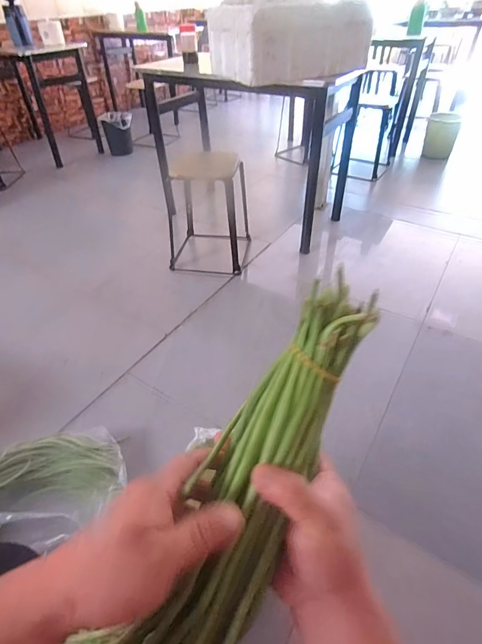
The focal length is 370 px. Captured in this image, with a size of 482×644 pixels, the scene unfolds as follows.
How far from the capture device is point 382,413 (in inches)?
44.80

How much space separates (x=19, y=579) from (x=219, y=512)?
0.127 m

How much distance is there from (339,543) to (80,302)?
1.439 metres

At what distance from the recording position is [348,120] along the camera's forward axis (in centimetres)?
167.3

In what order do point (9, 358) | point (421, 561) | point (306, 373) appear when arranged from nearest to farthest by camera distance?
point (306, 373)
point (421, 561)
point (9, 358)

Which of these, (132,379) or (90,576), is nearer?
(90,576)

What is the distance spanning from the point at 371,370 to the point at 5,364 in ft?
4.218

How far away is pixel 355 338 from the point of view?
11.62 inches

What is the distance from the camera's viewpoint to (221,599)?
0.275 metres

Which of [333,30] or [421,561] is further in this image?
[333,30]

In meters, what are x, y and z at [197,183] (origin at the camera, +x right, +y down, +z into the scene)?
(-0.271, -0.867, 2.288)

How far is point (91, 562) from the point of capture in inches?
9.06

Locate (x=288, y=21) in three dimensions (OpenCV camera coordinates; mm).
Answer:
(152, -967, 1168)

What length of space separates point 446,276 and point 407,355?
0.620 m

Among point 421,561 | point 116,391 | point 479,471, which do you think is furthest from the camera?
point 116,391

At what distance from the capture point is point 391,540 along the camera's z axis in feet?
2.876

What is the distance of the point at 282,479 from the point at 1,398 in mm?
1356

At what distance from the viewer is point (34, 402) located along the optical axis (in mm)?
1302

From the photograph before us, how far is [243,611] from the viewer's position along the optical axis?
0.893 ft

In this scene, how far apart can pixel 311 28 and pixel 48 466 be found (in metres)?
1.544

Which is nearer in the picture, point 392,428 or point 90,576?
point 90,576

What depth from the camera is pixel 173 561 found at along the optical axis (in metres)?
0.234

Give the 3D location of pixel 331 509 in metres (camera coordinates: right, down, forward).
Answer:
(0.066, 0.136, 0.275)
